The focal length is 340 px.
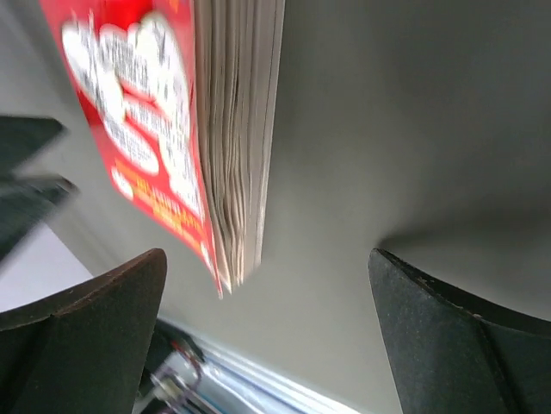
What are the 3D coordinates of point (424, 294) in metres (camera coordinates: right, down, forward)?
(0.043, 0.024, 0.096)

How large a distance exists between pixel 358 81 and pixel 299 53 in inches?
0.91

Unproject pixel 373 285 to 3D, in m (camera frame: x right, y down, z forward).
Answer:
(0.042, 0.032, 0.144)

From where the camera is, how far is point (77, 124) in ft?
0.873

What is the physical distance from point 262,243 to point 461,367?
142mm

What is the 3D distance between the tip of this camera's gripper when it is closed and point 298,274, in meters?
0.063

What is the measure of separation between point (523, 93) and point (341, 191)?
0.071 m

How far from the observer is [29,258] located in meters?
0.706

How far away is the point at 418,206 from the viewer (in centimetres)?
12.5

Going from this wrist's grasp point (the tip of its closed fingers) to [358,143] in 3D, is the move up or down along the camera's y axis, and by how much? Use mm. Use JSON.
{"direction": "up", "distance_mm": 44}

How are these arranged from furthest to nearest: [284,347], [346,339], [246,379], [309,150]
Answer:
[246,379] → [284,347] → [346,339] → [309,150]

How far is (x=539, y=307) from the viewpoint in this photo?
0.121m

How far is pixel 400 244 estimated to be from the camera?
5.55 inches

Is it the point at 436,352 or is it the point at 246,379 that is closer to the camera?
the point at 436,352

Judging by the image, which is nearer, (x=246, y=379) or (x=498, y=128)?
(x=498, y=128)

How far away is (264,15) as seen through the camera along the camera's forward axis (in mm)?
109

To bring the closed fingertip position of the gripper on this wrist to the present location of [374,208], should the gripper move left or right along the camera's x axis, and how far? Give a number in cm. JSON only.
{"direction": "right", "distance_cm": 4.4}

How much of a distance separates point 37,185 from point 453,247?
0.194m

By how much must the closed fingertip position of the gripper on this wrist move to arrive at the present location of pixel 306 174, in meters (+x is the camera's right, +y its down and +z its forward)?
(0.018, -0.036, 0.000)

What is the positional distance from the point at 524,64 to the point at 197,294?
1.088 ft

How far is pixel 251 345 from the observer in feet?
1.151

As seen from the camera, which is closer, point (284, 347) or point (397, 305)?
point (397, 305)

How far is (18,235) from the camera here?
0.568 ft

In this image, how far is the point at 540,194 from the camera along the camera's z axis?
3.83 inches

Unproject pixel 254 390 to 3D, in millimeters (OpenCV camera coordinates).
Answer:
(-30, 254, 473)

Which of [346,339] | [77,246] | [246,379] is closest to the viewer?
[346,339]
